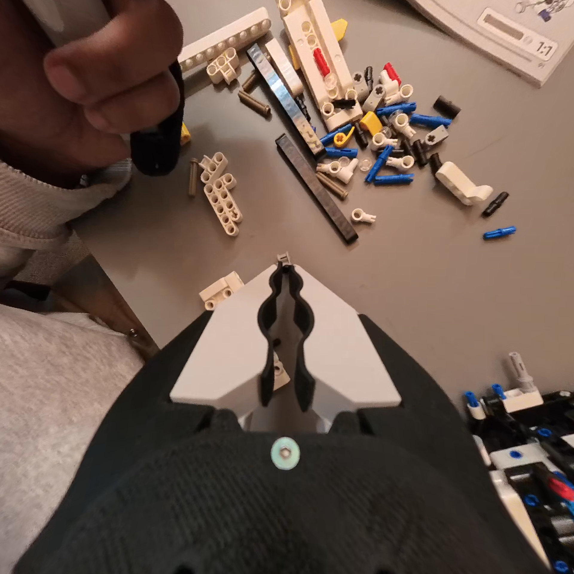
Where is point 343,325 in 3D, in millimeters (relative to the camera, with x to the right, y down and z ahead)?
(21, 14, 88)

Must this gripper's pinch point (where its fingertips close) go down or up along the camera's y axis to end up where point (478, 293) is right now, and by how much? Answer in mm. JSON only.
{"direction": "down", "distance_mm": 19}

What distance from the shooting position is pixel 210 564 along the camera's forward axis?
0.037 metres

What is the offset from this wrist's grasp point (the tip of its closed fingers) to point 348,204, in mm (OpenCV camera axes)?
(42, -42, 13)

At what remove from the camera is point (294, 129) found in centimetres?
16.7

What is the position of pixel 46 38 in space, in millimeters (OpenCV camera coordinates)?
(-98, -101, 98)

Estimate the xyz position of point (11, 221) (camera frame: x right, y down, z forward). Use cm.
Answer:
(-17.7, -4.2, 15.5)

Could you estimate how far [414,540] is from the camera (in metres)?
0.039

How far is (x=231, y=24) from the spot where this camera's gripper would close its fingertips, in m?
0.160

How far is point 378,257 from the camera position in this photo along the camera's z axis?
0.542 feet

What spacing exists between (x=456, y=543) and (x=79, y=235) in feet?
0.847

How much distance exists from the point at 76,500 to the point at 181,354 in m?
0.036

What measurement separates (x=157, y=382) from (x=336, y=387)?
1.98 inches

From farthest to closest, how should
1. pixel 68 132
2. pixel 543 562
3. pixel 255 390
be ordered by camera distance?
pixel 68 132 → pixel 255 390 → pixel 543 562

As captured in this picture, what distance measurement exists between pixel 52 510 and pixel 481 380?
282mm

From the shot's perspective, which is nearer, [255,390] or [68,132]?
[255,390]

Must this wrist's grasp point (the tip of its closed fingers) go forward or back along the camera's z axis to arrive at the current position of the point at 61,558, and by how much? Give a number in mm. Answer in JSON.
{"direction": "back", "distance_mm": 115}

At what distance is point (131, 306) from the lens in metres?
0.189

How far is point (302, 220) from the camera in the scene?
17.0 cm

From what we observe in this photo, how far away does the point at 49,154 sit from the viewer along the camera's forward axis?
0.133 meters

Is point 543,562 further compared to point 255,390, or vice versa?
point 255,390

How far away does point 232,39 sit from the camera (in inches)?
6.21

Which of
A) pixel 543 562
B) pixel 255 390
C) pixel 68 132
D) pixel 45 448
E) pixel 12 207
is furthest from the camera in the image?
pixel 45 448

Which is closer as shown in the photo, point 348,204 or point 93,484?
point 93,484

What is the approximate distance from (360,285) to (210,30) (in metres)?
0.208

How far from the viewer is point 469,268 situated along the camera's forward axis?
0.158 m

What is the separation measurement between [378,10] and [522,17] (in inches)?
3.32
